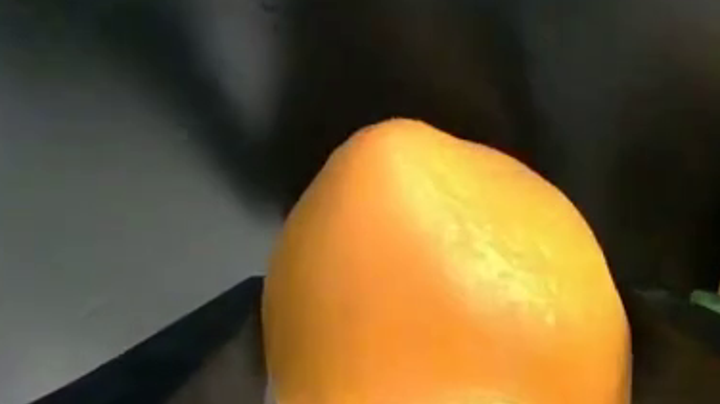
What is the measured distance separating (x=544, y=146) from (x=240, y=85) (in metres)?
0.056

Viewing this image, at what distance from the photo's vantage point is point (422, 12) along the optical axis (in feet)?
0.315

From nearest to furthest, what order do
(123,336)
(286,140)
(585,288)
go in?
(585,288) → (286,140) → (123,336)

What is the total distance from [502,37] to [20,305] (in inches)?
4.00

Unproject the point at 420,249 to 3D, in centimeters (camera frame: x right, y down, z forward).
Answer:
(0.8, 0.7, 8.5)

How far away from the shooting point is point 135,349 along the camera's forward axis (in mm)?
79

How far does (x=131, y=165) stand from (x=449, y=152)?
53 millimetres

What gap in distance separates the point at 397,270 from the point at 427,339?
0.010 m

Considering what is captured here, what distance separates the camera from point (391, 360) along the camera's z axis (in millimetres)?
86

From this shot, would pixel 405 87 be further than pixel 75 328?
No

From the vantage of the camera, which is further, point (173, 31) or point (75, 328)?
point (75, 328)

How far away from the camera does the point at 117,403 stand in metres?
0.066

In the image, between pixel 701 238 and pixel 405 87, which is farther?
pixel 701 238

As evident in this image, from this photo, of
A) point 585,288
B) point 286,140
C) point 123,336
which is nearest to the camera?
point 585,288

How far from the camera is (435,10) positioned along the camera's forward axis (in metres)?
0.096

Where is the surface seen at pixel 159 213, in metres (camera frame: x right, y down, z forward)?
(-0.035, 0.002, 0.112)

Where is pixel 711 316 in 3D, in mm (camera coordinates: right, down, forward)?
(50, 16, 85)

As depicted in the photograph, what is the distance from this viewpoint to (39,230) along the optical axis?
11.1cm

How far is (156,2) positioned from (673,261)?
0.118m

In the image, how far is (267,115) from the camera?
104 mm

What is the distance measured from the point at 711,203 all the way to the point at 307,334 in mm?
93

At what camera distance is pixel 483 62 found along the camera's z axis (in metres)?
0.102

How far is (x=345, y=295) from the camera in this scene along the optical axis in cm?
8.8
